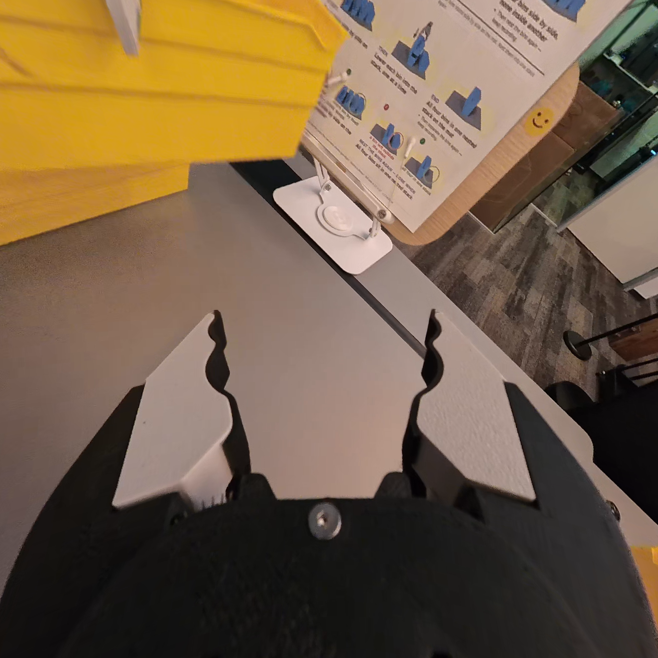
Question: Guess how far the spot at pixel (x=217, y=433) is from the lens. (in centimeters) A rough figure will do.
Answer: 7 cm

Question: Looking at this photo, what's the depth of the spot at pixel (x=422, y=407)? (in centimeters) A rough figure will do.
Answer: 8 cm

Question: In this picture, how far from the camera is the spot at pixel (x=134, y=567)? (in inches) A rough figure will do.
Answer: 2 in

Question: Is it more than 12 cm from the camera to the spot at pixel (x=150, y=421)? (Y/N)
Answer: N

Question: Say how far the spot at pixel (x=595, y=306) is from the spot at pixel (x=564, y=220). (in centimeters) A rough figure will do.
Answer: 143 cm

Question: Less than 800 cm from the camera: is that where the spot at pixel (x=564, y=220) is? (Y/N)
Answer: Y

